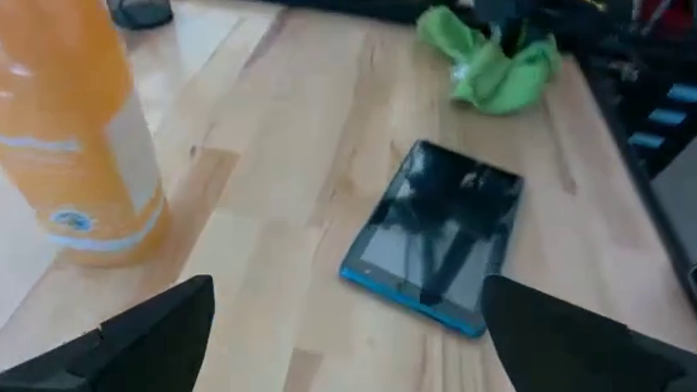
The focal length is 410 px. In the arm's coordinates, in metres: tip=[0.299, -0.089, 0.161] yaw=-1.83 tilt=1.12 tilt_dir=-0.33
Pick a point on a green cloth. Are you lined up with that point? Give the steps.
Green cloth: at (490, 67)
Going straight down, the gripper lands: below the image
Gap right in the image ~ 0.201 m
Gap up in the image ~ 0.371 m
Image right, in the arm's axes = (cos(yaw), sin(yaw)) = (cos(-1.83), sin(-1.83)) = (-0.256, -0.967)
Image up, in the arm's axes = (-sin(yaw), cos(yaw)) = (0.967, -0.256)
Move = gap right * image right + gap up * image up = 0.201 * (-0.256, -0.967) + 0.371 * (0.967, -0.256) = (0.307, -0.289) m
Goal = tip + move = (0.299, -0.089) + (0.307, -0.289) = (0.606, -0.378) m
Distance to move = sqrt(0.307**2 + (-0.289)**2) = 0.422 m
Lined up (within 0.02 m)? 0.422 >= 0.02, so no
